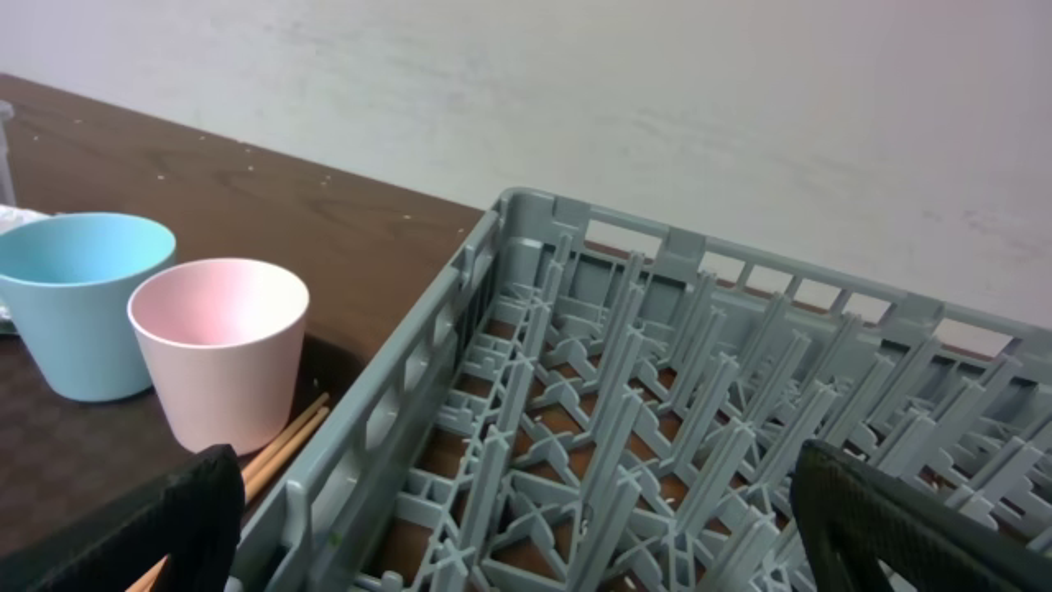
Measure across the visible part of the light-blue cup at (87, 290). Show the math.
Actual size: about 10.1 cm
Edge pixels: (87, 214), (87, 400)
Size in pixels = 400 - 214 = 186 px
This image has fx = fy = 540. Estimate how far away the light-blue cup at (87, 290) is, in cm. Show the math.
Distance = focal length * actual size / size in pixels = 540 * 10.1 / 186 = 29.3 cm
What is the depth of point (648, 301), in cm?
44.8
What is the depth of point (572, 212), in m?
0.44
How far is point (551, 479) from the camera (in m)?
0.30
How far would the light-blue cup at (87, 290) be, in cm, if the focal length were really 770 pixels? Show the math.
Distance = focal length * actual size / size in pixels = 770 * 10.1 / 186 = 41.8 cm
